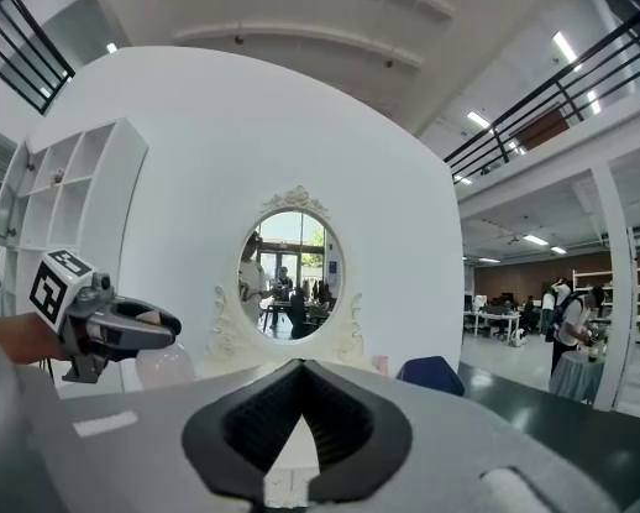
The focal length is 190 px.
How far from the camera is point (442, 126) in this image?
3.544m

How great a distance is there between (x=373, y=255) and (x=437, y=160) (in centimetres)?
89.8

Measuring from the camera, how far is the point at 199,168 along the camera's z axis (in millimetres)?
733

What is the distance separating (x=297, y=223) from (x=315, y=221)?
83mm

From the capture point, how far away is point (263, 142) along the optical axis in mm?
813

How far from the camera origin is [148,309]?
191 mm

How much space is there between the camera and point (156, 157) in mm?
705

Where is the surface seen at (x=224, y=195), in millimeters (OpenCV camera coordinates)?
(-410, -270, 737)

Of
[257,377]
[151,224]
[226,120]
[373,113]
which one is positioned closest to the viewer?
[257,377]

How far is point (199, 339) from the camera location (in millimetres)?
629

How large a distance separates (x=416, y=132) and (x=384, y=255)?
14.871 feet

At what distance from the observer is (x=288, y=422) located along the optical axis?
0.260 ft

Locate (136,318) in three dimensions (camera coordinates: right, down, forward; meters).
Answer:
(-0.225, 0.072, 0.160)

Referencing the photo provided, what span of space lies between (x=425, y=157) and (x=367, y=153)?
1.496 ft

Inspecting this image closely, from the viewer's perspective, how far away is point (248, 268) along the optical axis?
73.6cm

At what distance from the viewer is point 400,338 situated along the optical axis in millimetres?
837

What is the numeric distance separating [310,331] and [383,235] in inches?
21.96

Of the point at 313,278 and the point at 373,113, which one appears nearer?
the point at 313,278

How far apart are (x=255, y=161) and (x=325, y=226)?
446mm

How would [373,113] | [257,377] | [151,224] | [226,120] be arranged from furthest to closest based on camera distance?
1. [373,113]
2. [226,120]
3. [151,224]
4. [257,377]

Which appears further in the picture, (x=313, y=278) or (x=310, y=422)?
(x=313, y=278)

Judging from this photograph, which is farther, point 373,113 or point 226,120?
point 373,113

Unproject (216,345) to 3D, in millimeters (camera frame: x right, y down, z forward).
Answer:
(-413, 356, 635)
